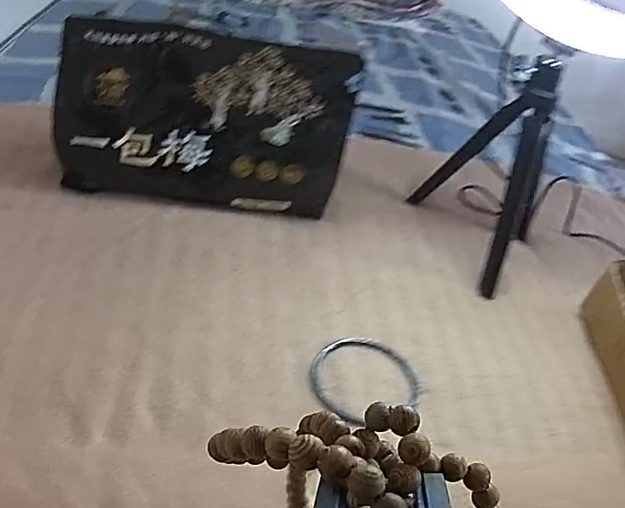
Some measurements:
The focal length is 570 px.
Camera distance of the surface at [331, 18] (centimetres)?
~107.5 cm
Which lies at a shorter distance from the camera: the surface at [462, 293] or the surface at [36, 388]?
the surface at [36, 388]
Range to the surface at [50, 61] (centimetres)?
~68.3 cm
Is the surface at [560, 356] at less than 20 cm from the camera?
no
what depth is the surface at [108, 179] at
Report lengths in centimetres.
~43.9 cm
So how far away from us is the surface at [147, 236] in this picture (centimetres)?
~41.9 cm
